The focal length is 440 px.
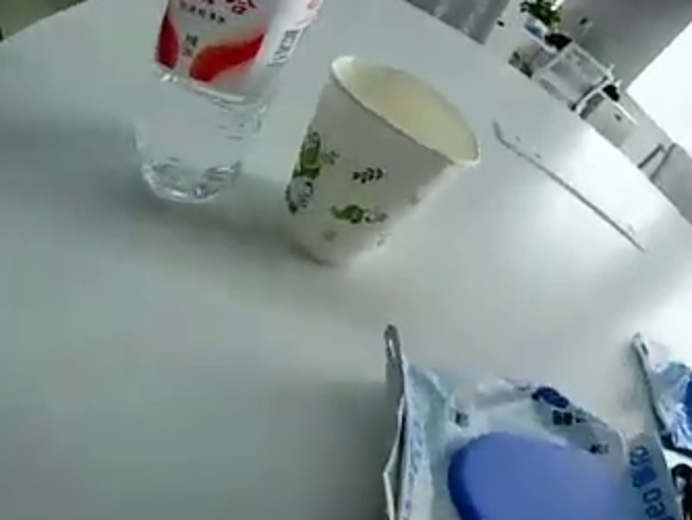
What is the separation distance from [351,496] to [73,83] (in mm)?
277

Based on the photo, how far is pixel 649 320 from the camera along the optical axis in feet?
1.21

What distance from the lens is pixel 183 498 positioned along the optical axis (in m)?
0.11

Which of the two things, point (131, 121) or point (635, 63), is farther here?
point (635, 63)

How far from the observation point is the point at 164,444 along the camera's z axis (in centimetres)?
12.3

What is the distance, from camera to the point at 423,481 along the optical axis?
0.15m

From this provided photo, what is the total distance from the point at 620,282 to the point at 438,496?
348 millimetres

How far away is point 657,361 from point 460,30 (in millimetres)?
945

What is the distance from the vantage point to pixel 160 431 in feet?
0.41

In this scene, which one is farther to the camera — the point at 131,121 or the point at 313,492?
the point at 131,121

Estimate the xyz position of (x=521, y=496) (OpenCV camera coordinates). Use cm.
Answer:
(7.2, 9.7, 15.2)

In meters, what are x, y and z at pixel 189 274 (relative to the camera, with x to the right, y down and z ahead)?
(-0.064, 0.004, 0.171)

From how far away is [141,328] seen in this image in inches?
5.77

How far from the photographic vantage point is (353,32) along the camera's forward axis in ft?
1.62

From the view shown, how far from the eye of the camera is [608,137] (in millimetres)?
3056

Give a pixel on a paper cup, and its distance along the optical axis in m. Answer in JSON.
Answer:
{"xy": [369, 158], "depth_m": 0.162}

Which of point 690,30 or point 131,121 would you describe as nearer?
point 131,121

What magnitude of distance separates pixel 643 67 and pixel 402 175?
506.0 cm
